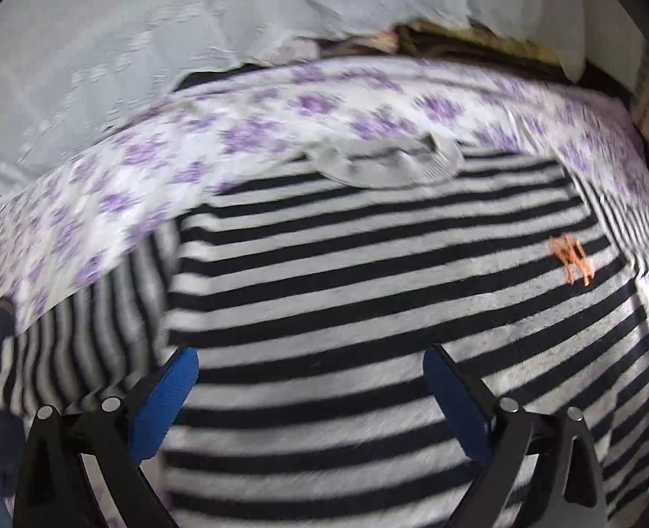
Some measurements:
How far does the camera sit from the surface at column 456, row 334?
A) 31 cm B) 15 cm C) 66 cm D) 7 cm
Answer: B)
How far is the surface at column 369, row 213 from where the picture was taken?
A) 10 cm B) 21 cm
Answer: B)
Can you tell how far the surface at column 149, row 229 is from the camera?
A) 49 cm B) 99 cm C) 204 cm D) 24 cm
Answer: D)
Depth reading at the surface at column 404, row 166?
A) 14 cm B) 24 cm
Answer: B)
